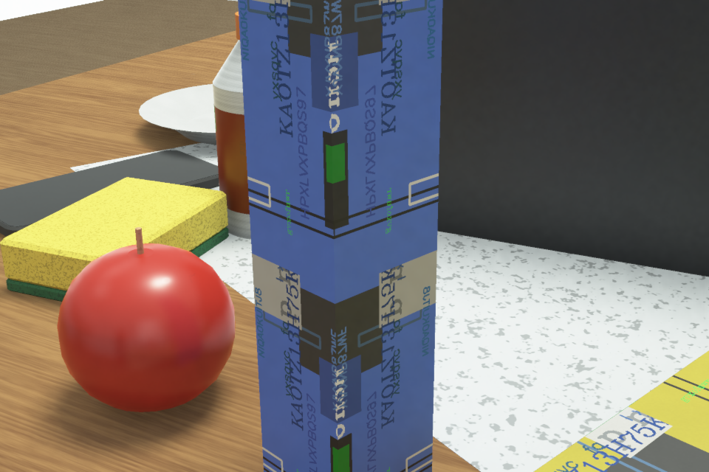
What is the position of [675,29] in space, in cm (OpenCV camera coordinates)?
(15.2, -9.8, 46.4)

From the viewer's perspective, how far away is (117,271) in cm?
36.3

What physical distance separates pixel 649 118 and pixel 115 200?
0.924 ft

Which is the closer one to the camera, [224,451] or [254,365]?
[224,451]

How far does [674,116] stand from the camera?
47.8 centimetres

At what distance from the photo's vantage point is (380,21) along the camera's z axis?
10.48 inches

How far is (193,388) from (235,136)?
19.5 centimetres

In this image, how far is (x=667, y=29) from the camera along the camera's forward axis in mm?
466

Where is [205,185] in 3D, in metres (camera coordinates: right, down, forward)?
(-0.095, -0.032, 0.626)

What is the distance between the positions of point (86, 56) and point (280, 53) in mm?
4660

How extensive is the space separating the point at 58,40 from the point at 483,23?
16.080 ft

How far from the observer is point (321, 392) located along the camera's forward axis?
0.301m

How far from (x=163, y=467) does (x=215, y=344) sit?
4.8 centimetres

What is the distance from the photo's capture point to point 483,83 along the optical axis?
517mm

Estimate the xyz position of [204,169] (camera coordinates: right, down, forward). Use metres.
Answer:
(-0.098, -0.043, 0.641)

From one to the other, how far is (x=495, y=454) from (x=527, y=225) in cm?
20.0

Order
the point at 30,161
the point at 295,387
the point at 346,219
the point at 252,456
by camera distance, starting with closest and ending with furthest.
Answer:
the point at 346,219 → the point at 295,387 → the point at 252,456 → the point at 30,161

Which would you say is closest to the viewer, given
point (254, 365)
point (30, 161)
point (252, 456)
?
point (252, 456)

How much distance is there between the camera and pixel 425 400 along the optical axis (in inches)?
12.91

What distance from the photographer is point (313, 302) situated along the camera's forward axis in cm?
29.2

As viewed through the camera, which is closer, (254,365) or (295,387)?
(295,387)

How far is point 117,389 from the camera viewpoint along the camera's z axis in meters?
0.360

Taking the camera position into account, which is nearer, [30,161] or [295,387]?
[295,387]
